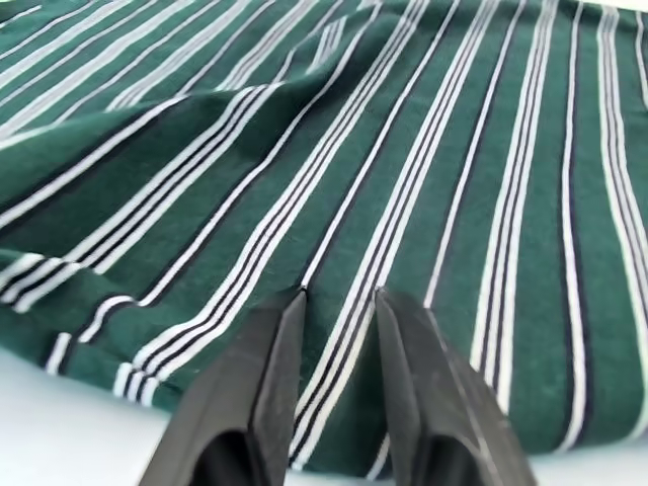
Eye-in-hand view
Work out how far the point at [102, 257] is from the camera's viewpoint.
10.1cm
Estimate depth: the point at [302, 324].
8.8cm
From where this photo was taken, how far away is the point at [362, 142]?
13.0cm
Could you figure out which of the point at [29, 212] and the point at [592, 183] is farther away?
The point at [592, 183]
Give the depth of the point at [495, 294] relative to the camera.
9.7cm
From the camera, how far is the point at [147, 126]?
11.6cm
